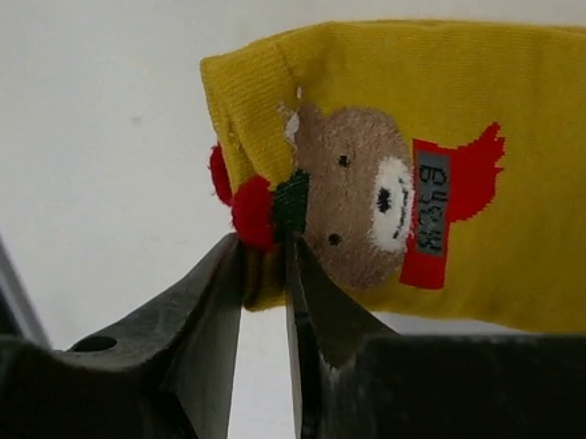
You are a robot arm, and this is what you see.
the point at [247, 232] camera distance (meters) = 0.134
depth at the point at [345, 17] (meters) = 0.145
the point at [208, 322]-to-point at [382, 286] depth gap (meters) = 0.057
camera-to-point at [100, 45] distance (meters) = 0.192
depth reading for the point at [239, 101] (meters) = 0.123
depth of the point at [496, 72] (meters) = 0.118
